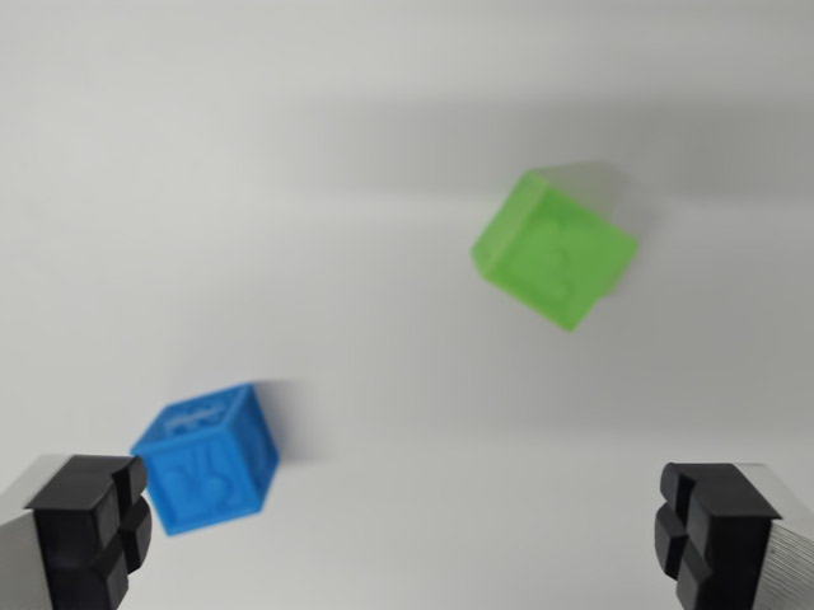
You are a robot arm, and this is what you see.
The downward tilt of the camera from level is 74°.
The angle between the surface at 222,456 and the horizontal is 3°.
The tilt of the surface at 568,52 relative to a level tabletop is 0°.
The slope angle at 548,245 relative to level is 2°.
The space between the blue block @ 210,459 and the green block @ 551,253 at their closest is 14.6 centimetres.
